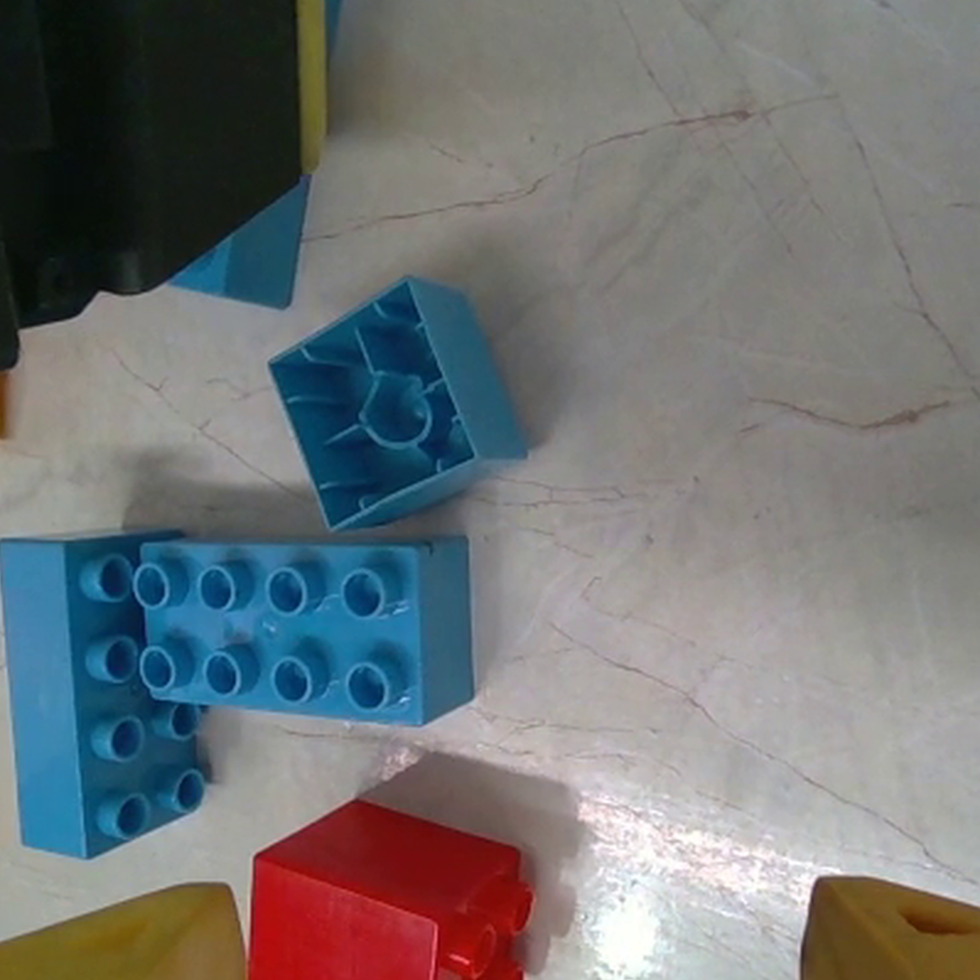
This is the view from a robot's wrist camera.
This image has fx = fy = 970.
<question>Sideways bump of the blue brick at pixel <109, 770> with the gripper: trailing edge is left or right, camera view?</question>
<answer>Right</answer>
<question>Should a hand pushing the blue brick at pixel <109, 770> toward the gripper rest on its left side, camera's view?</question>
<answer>Yes</answer>
